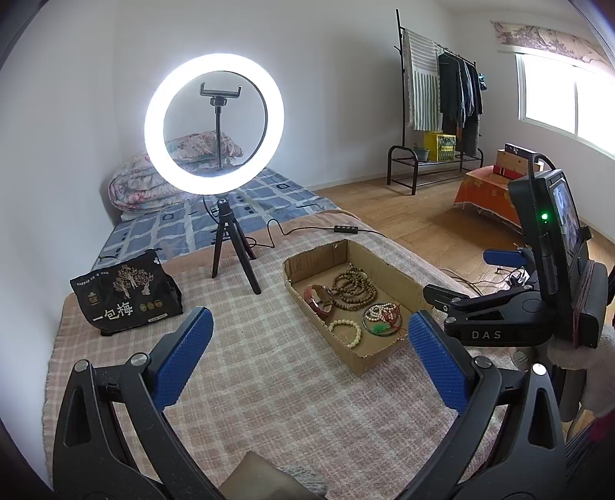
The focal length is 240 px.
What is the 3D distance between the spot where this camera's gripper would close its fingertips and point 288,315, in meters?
0.310

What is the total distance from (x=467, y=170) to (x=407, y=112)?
157.8cm

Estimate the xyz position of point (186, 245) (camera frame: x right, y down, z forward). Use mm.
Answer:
(-397, 12, 704)

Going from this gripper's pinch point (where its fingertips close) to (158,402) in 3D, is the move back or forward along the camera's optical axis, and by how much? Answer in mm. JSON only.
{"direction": "back", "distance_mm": 75}

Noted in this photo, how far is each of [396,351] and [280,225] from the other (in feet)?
1.687

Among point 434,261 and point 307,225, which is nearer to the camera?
point 307,225

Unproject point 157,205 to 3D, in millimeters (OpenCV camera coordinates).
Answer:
(-770, -190, 1026)

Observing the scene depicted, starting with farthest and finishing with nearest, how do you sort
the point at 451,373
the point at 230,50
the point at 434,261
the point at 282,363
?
the point at 230,50, the point at 434,261, the point at 282,363, the point at 451,373

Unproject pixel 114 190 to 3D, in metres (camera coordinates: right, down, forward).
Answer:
(-0.947, -0.253, 0.850)

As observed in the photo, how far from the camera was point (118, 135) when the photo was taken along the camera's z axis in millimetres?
1088

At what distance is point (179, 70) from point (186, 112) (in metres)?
1.262

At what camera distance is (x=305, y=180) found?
6.390 ft

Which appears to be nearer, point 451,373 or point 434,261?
point 451,373

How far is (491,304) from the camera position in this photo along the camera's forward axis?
0.423 feet

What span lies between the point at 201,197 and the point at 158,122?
911mm

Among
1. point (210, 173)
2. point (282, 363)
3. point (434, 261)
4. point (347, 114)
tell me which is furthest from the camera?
point (347, 114)

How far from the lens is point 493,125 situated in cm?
192.1

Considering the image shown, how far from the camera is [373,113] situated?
1907mm

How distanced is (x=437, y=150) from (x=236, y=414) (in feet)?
7.707

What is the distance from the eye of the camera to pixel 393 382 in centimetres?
28.4

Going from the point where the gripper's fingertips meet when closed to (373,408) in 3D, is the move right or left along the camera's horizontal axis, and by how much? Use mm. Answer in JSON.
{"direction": "right", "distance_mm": 89}

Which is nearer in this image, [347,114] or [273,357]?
[273,357]

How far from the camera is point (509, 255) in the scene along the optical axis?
0.605 feet

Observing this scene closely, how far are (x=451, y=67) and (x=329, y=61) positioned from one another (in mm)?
1168

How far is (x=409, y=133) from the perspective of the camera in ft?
6.297

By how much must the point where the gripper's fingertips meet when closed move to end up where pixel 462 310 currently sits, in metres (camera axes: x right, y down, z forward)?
(0.112, 0.014, 0.009)

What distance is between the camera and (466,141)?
1.925 m
